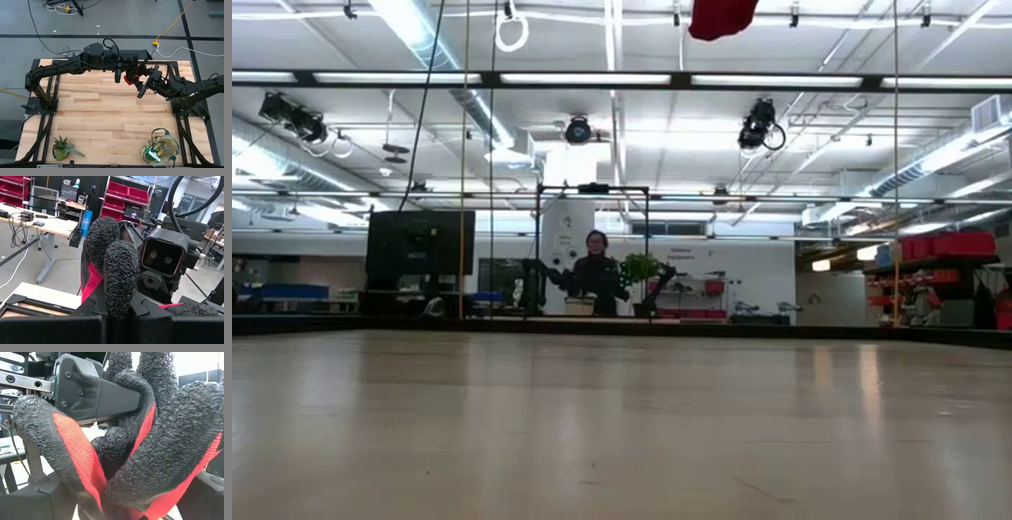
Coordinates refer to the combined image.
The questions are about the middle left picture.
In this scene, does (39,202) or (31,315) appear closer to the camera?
(31,315)

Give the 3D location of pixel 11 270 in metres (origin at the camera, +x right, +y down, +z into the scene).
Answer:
(-1.488, 0.148, 2.087)

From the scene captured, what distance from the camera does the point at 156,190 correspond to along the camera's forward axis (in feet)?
14.368

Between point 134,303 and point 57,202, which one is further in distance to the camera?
point 57,202

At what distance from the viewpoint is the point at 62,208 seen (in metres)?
2.477

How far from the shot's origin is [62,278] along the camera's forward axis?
228.5 cm

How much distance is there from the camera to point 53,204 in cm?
275.0

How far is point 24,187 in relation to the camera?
12.369ft

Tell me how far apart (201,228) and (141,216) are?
4.209m

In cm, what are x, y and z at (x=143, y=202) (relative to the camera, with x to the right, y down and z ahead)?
(82.7, -153.5, 411.7)

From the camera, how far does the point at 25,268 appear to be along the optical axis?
2230 mm

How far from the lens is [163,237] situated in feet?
0.618

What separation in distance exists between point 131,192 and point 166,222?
423.4 cm

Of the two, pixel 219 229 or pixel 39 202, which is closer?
pixel 39 202

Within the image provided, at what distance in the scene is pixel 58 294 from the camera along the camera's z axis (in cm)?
71.7

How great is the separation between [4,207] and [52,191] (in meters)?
0.961

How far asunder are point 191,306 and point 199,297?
10.815 feet
